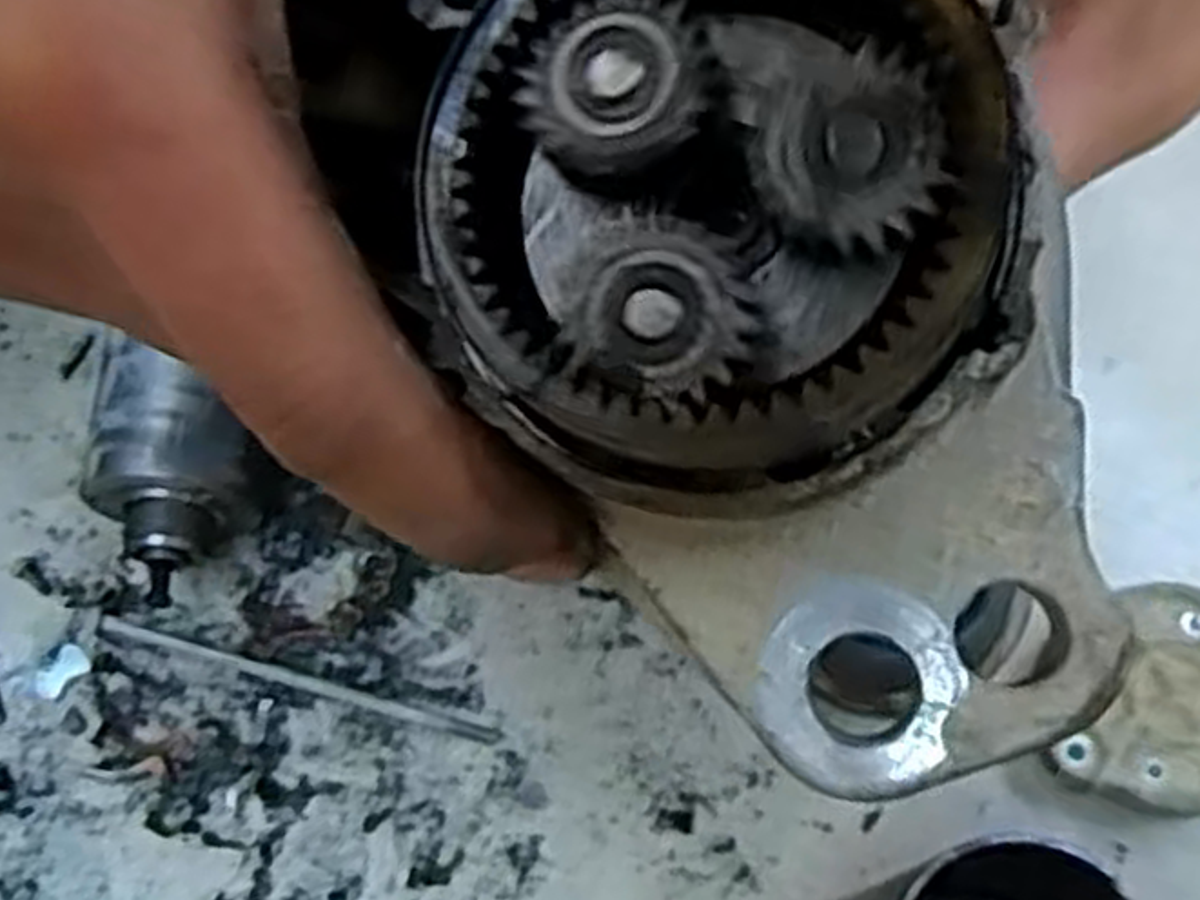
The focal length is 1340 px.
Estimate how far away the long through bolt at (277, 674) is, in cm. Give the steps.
Edges: (99, 626), (503, 737)
Actual span ≈ 12.4 cm
Span in pixels = sqrt((503 - 99)^2 + (737 - 626)^2) = 419 px
Depth = focal length * actual span / span in pixels = 1340 * 12.4 / 419 = 39.7 cm
